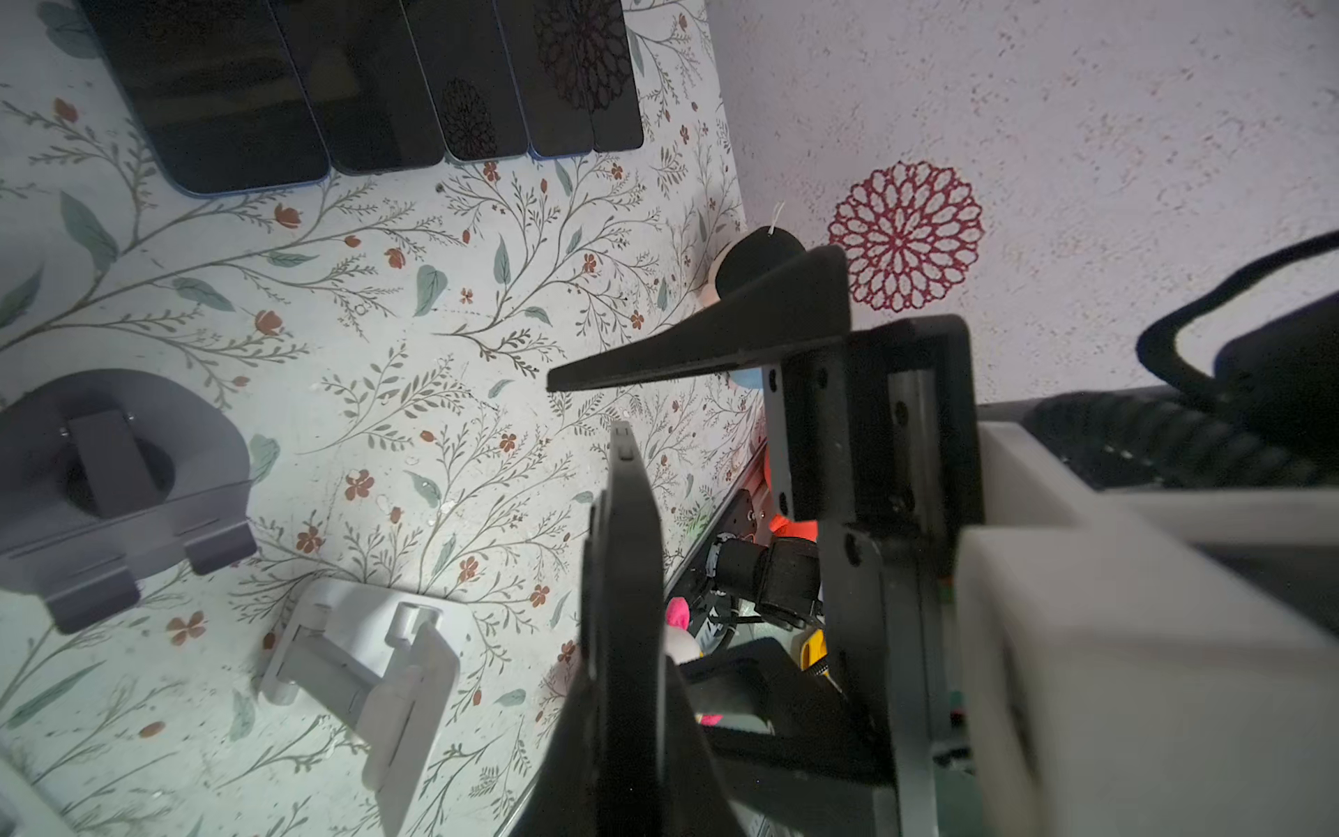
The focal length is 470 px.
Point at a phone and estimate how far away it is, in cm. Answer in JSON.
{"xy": [197, 59], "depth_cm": 21.2}
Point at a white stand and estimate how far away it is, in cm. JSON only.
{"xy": [351, 664], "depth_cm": 22.3}
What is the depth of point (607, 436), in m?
0.44
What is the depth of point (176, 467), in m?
0.22
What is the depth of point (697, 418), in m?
0.55
